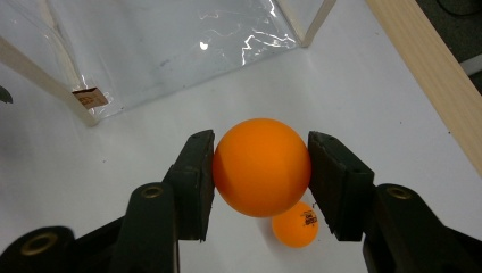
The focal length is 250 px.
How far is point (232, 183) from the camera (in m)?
0.083
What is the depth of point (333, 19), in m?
0.300
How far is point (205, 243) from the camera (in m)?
0.222
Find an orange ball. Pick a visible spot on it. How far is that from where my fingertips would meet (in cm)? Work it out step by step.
Where the fingertips would meet: pixel (260, 150), depth ≈ 11.2 cm
Orange ball: pixel (262, 166), depth ≈ 8.0 cm
Forward = object depth - fingertip depth = 8.0 - 11.2 = -3.2 cm
Right of the fingertips ≈ -0.2 cm
Down from the fingertips ≈ 0.3 cm
Straight-line distance = √(forward² + right² + down²) = √((-3.2)² + (-0.2)² + 0.3²) = 3.2 cm
